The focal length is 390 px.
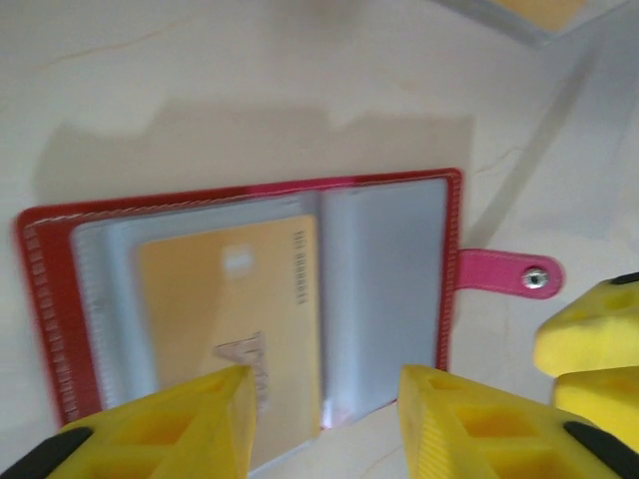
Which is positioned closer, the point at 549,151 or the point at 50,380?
the point at 50,380

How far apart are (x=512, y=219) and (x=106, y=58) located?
0.204 metres

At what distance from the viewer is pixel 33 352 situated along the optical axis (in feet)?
0.324

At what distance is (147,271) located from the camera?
0.334ft

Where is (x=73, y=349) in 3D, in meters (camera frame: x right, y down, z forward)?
(-0.062, 0.028, 0.098)

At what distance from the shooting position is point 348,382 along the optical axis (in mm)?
156

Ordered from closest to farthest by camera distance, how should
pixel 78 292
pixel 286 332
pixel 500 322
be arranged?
pixel 78 292, pixel 286 332, pixel 500 322

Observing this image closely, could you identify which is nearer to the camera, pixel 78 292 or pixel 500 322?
pixel 78 292

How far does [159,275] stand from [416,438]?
0.073 meters

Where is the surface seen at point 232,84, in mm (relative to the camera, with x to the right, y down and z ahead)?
(-26, -45, 114)

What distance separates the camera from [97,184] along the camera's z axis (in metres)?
0.099

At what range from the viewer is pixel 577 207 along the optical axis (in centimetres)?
26.3

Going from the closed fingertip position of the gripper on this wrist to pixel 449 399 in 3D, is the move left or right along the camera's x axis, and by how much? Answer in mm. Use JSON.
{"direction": "right", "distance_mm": 22}

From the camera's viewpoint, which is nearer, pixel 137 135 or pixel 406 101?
pixel 137 135

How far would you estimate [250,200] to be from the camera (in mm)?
119

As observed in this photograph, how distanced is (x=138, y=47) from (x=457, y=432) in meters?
0.110

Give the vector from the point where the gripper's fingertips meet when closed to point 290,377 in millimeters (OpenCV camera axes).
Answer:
(-12, 14, 43)

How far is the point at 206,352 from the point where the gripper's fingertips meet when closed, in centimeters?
4.2

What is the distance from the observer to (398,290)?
0.529 ft

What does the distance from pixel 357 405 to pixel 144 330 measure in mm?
95

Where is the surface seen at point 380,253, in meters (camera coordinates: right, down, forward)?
(0.023, 0.006, 0.151)

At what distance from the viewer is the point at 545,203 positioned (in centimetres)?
23.6

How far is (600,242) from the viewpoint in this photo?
0.980 ft

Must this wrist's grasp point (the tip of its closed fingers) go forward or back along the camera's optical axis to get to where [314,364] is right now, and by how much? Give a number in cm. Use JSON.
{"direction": "forward", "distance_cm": 4.8}

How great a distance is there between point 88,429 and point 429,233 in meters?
0.136

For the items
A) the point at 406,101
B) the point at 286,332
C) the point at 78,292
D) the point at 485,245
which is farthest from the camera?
the point at 485,245

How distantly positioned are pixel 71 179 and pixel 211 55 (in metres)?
0.050
